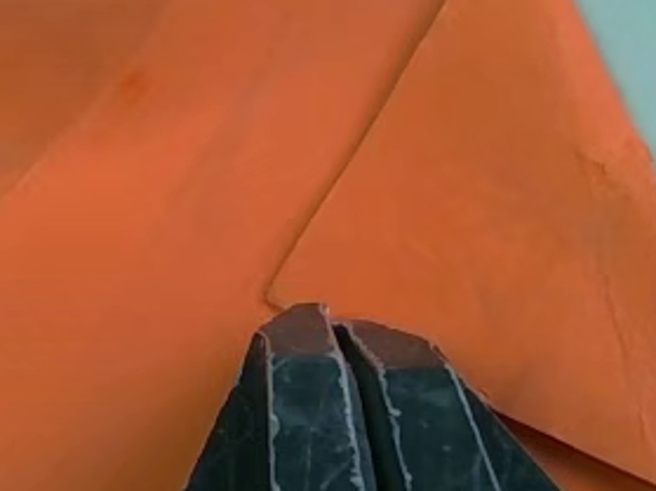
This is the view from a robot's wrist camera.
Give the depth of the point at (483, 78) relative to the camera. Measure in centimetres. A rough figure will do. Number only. 12
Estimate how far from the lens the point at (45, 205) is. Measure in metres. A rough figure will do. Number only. 0.12
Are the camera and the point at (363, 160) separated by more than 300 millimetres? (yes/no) No
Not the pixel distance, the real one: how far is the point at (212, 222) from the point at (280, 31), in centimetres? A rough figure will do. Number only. 3
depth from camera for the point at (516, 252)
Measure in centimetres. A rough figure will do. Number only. 11
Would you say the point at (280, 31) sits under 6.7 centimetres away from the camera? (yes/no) No
